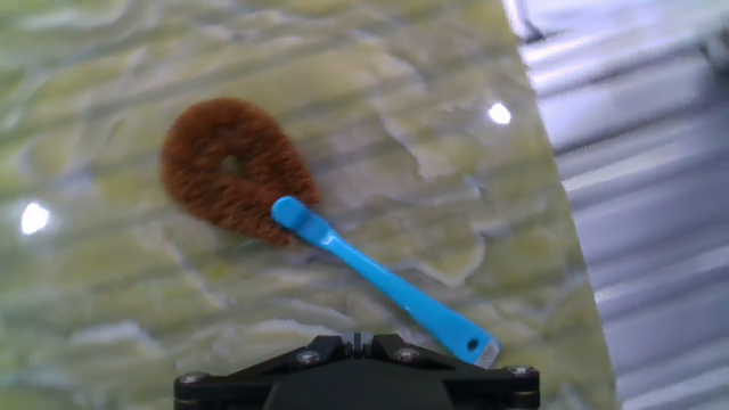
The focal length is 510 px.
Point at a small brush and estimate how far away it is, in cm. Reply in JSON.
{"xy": [474, 346], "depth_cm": 35.5}
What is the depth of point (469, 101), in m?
0.364
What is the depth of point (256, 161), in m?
0.320
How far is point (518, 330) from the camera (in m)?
0.364
